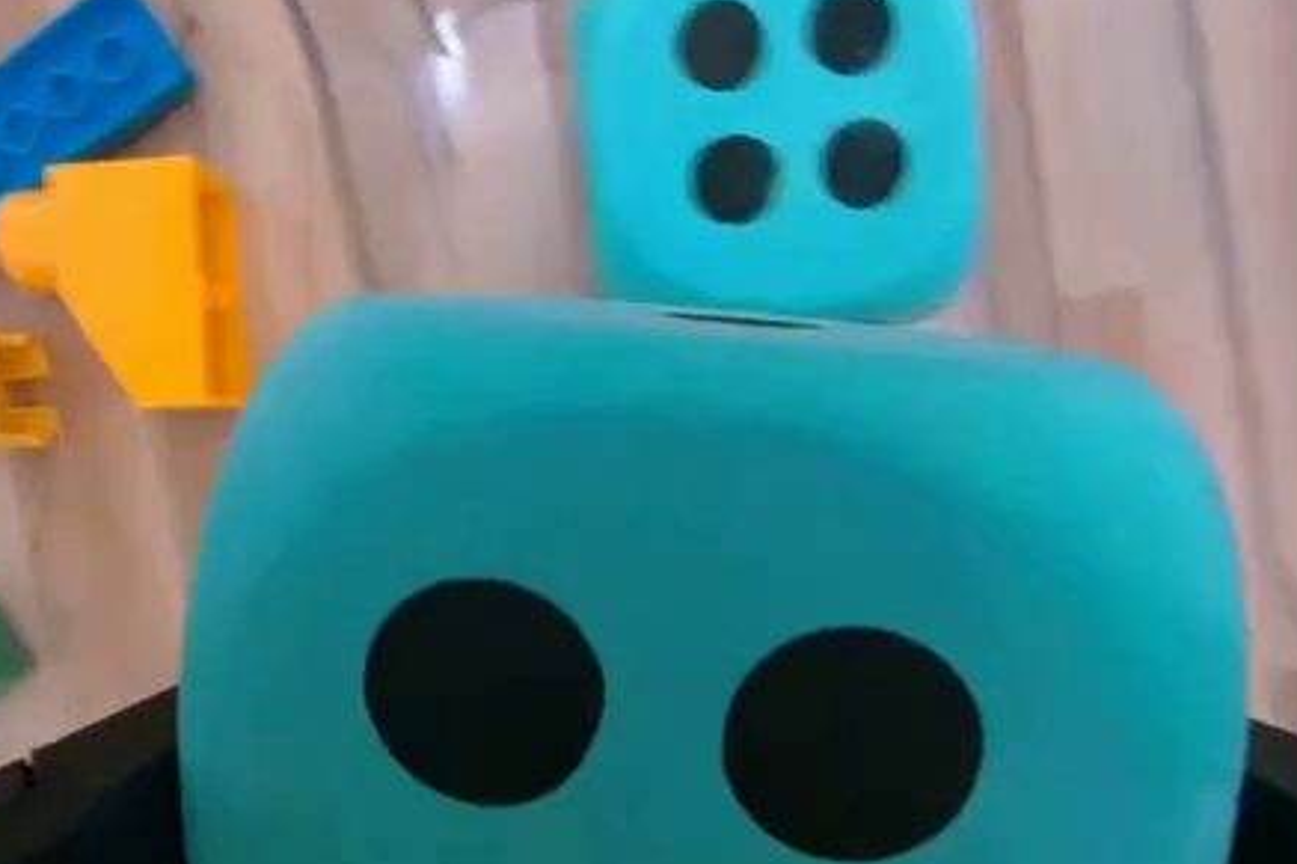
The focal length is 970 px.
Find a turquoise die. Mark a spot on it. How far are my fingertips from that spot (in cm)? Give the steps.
Where the fingertips would meet: at (674, 686), depth: about 10.9 cm
Turquoise die: at (713, 696), depth: about 6.5 cm
Forward = object depth - fingertip depth = 6.5 - 10.9 = -4.4 cm
Right of the fingertips: about -0.2 cm
Down from the fingertips: about -0.7 cm
Straight-line distance = sqrt(forward^2 + right^2 + down^2) = sqrt((-4.4)^2 + (-0.2)^2 + (-0.7)^2) = 4.5 cm
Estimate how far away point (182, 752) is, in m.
0.077
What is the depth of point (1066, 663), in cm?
6.1
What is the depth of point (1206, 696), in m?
0.062
